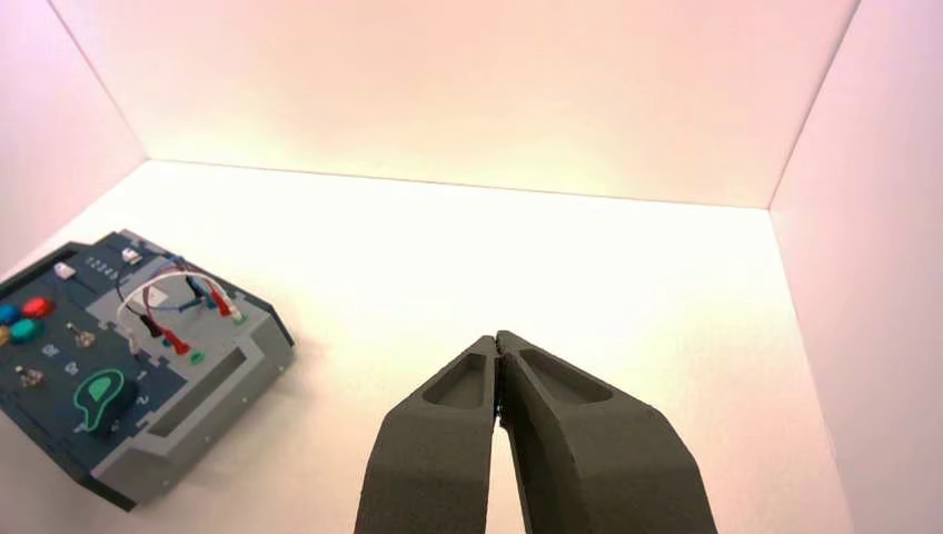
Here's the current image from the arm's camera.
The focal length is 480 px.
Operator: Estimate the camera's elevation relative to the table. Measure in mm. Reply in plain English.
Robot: The camera is at 461 mm.
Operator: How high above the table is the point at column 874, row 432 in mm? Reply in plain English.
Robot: Its height is 67 mm.
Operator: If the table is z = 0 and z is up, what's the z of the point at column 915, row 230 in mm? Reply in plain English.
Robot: Its height is 196 mm.
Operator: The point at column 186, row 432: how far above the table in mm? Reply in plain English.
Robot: It's 67 mm up.
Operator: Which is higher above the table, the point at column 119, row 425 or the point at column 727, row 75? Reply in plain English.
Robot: It's the point at column 727, row 75.
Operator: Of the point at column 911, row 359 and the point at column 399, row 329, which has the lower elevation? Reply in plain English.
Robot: The point at column 399, row 329 is lower.
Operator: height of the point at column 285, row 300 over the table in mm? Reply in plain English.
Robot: It's 0 mm up.
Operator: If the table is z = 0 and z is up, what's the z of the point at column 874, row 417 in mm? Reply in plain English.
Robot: Its height is 73 mm.
